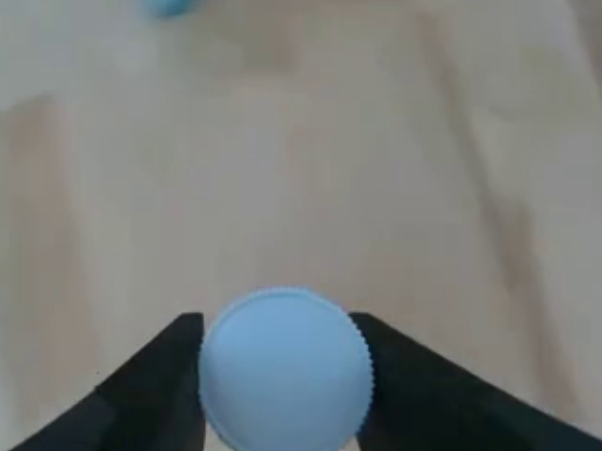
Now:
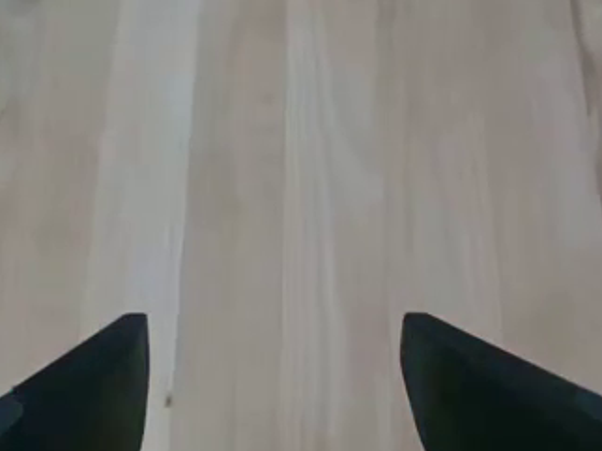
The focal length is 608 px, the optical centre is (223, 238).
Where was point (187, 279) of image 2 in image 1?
out of view
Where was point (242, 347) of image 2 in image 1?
out of view
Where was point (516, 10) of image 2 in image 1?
[387, 150]
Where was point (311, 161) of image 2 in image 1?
hidden
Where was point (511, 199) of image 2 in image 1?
out of view
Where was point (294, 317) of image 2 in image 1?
out of view
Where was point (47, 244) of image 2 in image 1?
out of view
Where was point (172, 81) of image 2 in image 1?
out of view
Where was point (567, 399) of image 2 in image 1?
on the gripper
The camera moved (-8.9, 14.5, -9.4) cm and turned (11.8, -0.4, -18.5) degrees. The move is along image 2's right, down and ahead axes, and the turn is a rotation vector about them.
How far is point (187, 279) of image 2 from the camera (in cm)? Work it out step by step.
Same point in image 1: out of view, so can't triangulate
Depth by eye: about 28.1 cm
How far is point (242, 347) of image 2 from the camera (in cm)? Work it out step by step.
Same point in image 1: out of view, so can't triangulate
Depth by eye: about 26.7 cm
